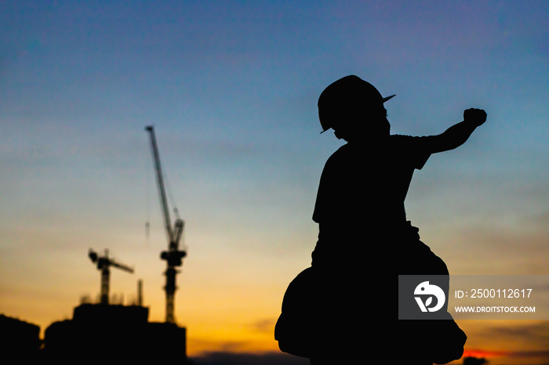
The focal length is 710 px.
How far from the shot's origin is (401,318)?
613 cm

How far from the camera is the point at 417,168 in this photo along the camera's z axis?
6.33 metres

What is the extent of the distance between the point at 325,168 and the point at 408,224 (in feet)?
3.36

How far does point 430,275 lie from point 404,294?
0.33m

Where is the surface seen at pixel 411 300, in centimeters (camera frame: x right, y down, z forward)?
(118, 101, 613)

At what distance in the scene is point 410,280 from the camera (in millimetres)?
6242

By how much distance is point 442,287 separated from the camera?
631 centimetres

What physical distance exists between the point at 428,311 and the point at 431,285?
0.23 metres

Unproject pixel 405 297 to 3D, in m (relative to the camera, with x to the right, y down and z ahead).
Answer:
(1.12, 0.99, 6.13)

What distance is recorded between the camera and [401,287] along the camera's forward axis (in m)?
6.17

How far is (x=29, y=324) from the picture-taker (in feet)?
137

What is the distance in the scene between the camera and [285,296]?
6.62 m

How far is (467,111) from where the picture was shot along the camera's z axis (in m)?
6.20

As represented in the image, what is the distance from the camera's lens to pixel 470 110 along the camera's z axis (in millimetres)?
6176

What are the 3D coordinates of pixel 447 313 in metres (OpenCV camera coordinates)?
(1.52, 1.16, 6.28)
